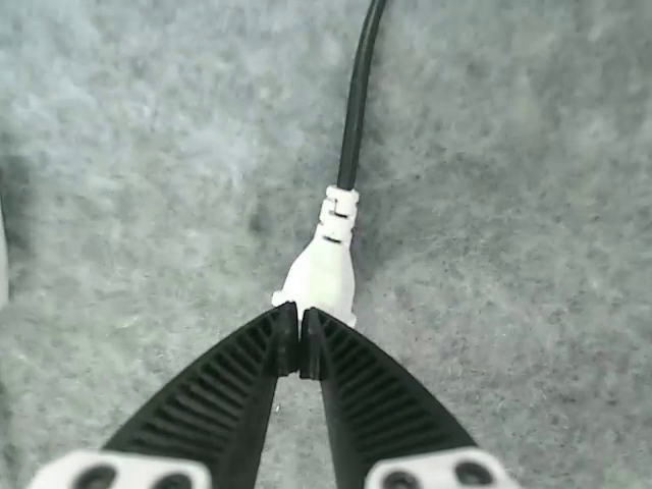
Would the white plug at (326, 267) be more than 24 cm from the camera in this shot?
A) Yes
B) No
B)
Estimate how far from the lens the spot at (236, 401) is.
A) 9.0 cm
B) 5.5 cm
A)
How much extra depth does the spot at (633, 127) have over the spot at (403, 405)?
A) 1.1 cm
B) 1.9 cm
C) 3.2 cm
C)
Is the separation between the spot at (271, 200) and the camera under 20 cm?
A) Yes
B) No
A)
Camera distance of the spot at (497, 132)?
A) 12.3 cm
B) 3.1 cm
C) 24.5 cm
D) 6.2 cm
A)
